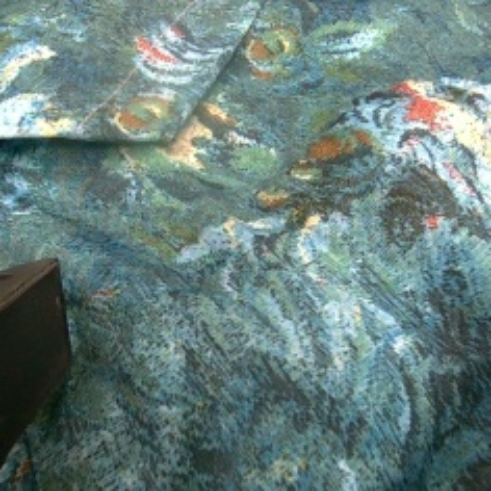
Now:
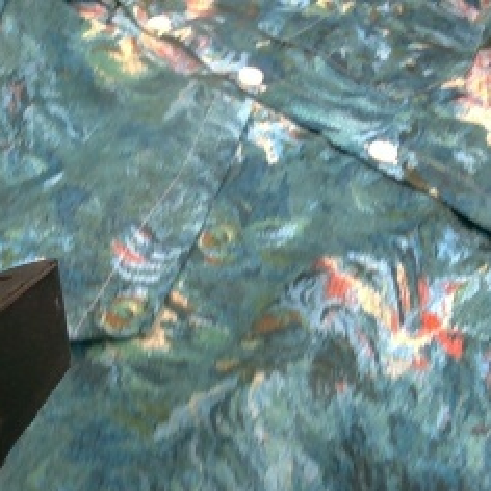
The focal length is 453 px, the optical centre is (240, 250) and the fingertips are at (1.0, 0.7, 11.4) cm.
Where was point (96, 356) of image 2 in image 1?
[113, 168]
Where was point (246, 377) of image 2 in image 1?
[297, 218]
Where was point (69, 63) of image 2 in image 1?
out of view
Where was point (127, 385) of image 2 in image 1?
[149, 201]
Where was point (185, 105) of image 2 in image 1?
out of view
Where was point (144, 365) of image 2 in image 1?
[170, 175]
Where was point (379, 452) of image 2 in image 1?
[485, 304]
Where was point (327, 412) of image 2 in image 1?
[408, 256]
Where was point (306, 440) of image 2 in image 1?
[376, 290]
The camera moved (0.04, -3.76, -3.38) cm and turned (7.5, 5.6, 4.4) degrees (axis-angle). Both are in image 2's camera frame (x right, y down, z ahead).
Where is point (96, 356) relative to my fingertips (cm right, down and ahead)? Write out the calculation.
In image 1: (113, 168)
Lens distortion: small
Corrected for the turn = (113, 168) rotated by (-7.5, -5.6, -4.4) degrees = (62, 238)
Shift in y = 238 - 356 = -118 px
Pixels from centre = 238 - 250 = -12 px
Depth = (focal length * move down - pixels from centre * move ahead) / shift = (453 * (-3.76) - (-12) * (-3.38)) / (-118) = (-1703.28 - 40.56) / (-118) = -1743.84 / (-118) = 14.8 cm
Right of the camera = (x - centre x) * depth / focal length = (96 - 240) * 14.8 / 453 = -4.7 cm
Down from the camera = (y - centre y) * depth / focal length = (356 - 250) * 14.8 / 453 = 3.5 cm
From the fingertips = (right, down, depth) - fingertips = (-4.7, 3.5, 14.8) - (1.0, 0.7, 11.4) = (-5.7, 2.8, 3.4) cm
Between the fingers? no
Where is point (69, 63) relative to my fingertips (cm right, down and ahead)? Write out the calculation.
In image 1: out of view, so can't triangulate
Depth: about 19.7 cm
Right of the camera = (x - centre x) * depth / focal length = (69 - 240) * 19.7 / 453 = -7.4 cm
Down from the camera = (y - centre y) * depth / focal length = (63 - 250) * 19.7 / 453 = -8.1 cm
From the fingertips = (right, down, depth) - fingertips = (-7.4, -8.1, 19.7) - (1.0, 0.7, 11.4) = (-8.4, -8.8, 8.3) cm
Between the fingers? no
